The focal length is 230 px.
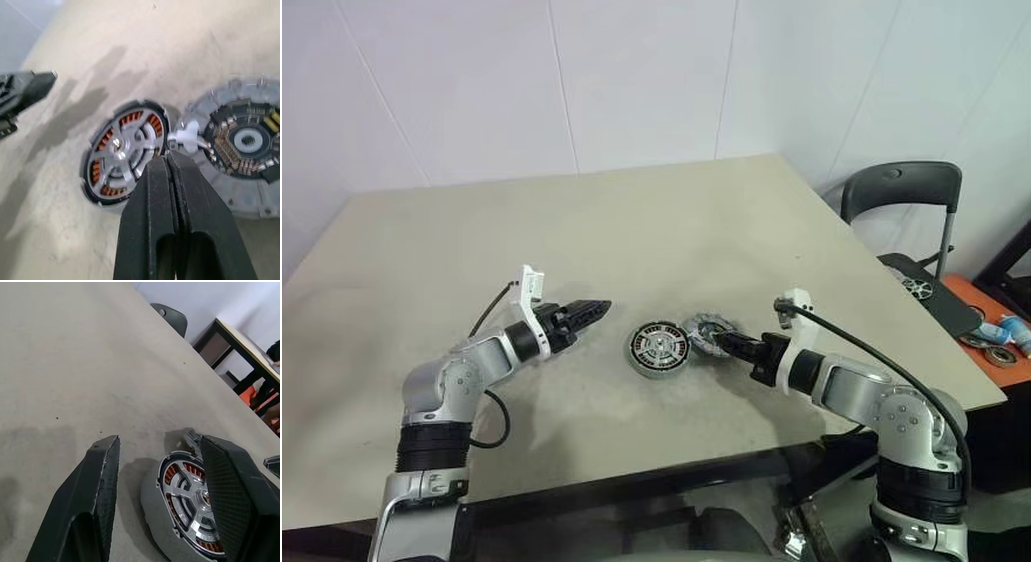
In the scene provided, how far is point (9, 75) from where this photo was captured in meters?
0.226

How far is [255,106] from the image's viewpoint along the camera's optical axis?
11.8 centimetres

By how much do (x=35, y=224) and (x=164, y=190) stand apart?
0.741 ft

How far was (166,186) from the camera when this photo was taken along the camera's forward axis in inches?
2.75

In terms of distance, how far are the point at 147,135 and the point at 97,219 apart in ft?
0.258

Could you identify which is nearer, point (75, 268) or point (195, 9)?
point (75, 268)

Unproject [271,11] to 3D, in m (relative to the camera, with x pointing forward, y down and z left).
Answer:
(0.171, -0.098, -0.101)

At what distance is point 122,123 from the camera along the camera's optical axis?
7.92 inches

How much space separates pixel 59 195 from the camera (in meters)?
0.240

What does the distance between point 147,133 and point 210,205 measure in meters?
0.117

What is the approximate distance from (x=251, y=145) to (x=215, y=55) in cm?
10.6

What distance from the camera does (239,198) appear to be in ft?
0.332

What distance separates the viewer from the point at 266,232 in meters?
0.105

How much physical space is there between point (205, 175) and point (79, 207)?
0.136 m

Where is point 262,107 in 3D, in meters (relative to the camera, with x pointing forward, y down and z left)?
(0.116, -0.017, -0.063)

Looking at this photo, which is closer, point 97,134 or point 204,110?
point 204,110

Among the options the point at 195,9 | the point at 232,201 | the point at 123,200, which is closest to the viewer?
the point at 232,201

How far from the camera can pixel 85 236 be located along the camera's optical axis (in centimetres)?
18.6

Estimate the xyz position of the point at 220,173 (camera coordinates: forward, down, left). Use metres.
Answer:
(0.112, 0.017, -0.040)

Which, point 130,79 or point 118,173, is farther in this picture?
point 130,79

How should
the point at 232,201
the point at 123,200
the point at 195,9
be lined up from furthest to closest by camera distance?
the point at 195,9, the point at 123,200, the point at 232,201

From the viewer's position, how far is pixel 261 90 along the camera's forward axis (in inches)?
4.69

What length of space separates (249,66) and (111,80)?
0.564ft
